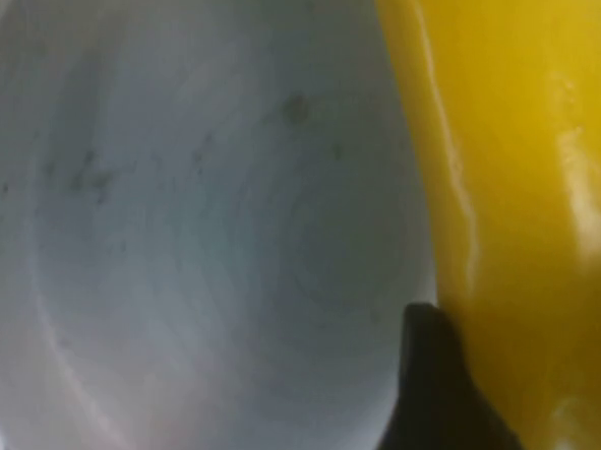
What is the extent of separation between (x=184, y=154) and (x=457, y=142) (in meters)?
0.086

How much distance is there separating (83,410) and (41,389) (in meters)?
0.013

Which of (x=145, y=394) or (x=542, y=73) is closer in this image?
(x=542, y=73)

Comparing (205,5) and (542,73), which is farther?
(205,5)

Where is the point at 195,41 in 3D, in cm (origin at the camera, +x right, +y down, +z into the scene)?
(-2.7, -4.7, 15.9)

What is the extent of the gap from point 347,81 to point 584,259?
85 millimetres

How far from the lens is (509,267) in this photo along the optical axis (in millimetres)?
98

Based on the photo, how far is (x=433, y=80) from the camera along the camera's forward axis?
0.101 metres

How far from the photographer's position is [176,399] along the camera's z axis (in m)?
0.176

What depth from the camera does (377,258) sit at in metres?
0.170

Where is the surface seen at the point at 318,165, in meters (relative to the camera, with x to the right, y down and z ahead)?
(0.005, -0.016, 0.166)

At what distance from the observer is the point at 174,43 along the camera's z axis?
0.159m

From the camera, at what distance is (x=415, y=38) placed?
0.103 meters

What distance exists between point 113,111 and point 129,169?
0.050ft

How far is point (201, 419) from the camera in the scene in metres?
0.177

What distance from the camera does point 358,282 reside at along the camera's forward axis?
17.2 cm

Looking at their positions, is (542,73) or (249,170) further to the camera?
(249,170)

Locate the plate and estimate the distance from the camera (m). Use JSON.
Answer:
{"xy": [188, 237], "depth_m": 0.168}
